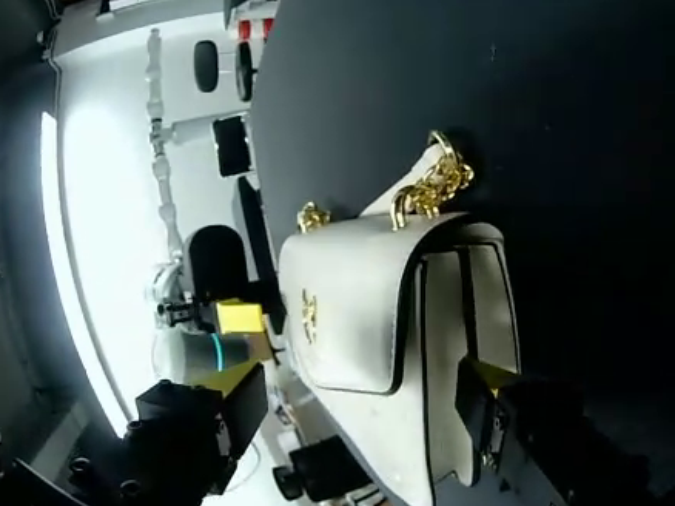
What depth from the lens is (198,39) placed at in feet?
8.607

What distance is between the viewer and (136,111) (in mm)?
2476

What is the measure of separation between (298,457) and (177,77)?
3.398 metres

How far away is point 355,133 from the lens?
8.48 inches

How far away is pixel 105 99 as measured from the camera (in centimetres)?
234.1

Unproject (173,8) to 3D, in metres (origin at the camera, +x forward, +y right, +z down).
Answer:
(2.341, -1.755, -2.467)

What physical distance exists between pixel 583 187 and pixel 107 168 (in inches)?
131.07

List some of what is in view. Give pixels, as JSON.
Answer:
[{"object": "gold chain", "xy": [432, 185]}]

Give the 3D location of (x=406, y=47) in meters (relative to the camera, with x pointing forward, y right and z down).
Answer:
(0.139, 0.033, -0.104)

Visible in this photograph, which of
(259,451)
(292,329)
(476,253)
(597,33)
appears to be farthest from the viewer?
(259,451)

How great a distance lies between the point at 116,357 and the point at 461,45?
343.5 centimetres

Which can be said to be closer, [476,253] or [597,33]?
[597,33]

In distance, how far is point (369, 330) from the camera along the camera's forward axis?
117 mm

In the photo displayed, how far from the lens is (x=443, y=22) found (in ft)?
0.362

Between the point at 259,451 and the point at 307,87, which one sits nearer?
the point at 307,87

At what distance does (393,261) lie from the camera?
0.345 feet

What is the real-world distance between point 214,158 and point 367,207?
2996 millimetres

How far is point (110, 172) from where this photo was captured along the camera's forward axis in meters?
2.443
